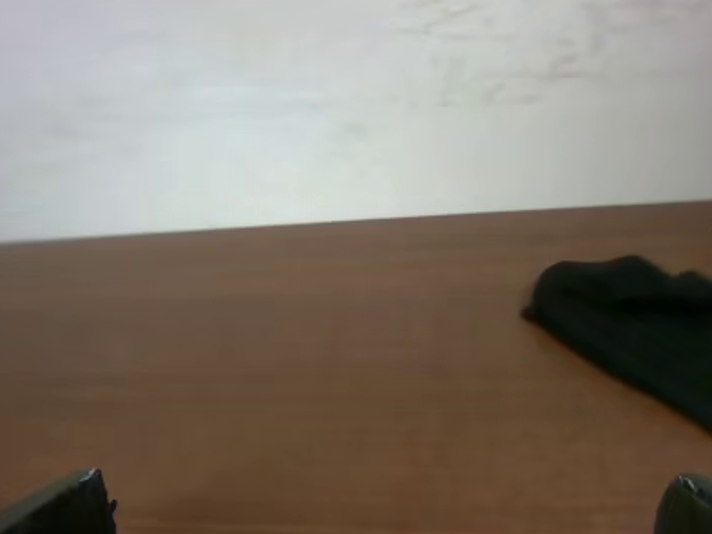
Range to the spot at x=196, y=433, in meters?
0.368 m
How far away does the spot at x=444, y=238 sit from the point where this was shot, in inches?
22.6 in
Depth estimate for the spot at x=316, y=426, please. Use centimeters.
36.1 cm
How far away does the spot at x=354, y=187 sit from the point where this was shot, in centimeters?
62.2 cm
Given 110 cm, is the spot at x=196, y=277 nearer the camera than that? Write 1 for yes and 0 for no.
1
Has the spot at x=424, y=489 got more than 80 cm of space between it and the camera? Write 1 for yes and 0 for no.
0
